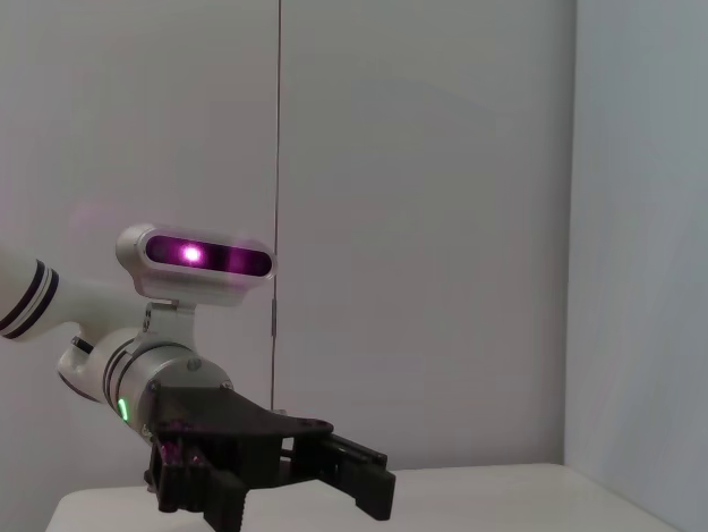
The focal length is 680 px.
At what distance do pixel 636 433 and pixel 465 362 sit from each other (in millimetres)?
210

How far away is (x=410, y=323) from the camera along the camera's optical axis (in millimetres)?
837

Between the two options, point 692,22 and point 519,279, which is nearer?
point 692,22

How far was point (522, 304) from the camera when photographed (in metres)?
0.868

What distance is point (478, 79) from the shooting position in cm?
81.4

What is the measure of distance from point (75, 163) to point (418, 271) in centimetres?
40.1

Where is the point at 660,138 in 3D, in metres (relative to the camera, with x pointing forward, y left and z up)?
(0.690, -0.307, 0.127)

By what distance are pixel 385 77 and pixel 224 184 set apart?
8.66 inches

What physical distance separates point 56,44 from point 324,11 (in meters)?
0.282

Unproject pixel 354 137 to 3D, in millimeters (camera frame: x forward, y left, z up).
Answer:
(788, 0, 147)

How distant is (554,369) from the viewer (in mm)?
891

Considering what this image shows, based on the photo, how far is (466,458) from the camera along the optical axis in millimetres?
879

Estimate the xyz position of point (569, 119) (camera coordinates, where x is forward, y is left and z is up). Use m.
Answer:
(0.846, -0.264, 0.180)

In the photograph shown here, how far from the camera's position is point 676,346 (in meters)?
0.682

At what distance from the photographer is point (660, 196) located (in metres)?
0.693

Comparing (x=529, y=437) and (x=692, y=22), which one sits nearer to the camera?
(x=692, y=22)

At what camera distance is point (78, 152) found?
72.7 centimetres

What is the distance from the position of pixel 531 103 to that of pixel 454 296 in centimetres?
25.1

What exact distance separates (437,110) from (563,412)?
0.423m

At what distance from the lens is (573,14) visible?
32.67 inches
